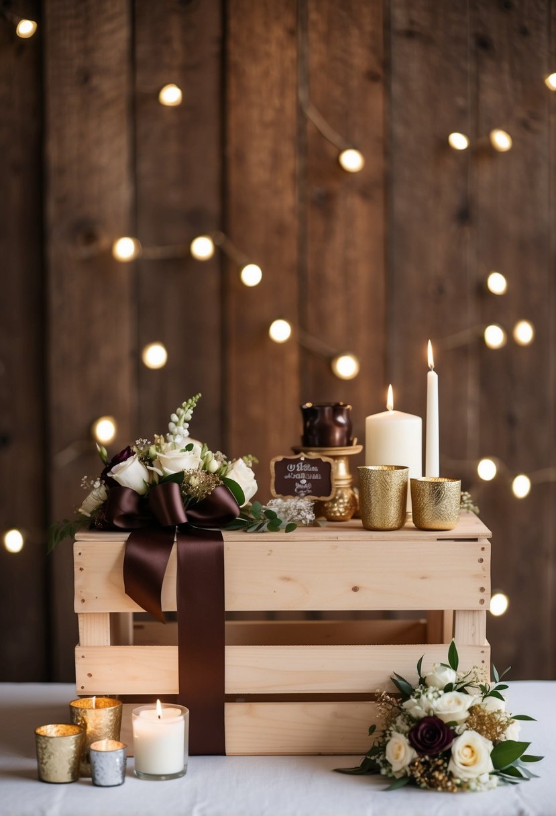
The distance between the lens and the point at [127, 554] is 135.1 centimeters.
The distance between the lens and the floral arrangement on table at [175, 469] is 140.7 centimeters.
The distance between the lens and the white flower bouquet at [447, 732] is 129.5 centimeters.
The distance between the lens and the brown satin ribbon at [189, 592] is 136.2 centimeters.
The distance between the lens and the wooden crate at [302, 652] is 137.8 centimeters.
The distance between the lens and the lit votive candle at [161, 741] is 131.3 centimeters.
